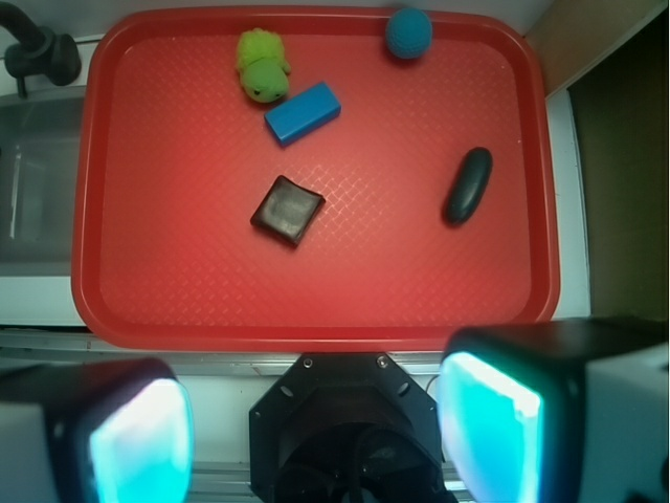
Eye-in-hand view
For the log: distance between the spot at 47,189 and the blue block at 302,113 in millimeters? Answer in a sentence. The distance is about 236 millimetres.
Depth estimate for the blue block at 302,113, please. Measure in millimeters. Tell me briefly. About 285 millimetres from the camera.
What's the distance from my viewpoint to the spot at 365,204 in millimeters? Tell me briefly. 297 millimetres.
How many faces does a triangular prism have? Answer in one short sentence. A triangular prism has five faces.
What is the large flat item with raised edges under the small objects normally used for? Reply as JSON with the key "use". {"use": "carrying or holding items"}
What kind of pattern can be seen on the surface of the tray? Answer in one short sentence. The tray has a fine raised crisscross pattern.
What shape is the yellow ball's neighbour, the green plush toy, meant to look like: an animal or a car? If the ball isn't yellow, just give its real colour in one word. Blue
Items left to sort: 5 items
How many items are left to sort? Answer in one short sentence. There are 5 items left to sort.
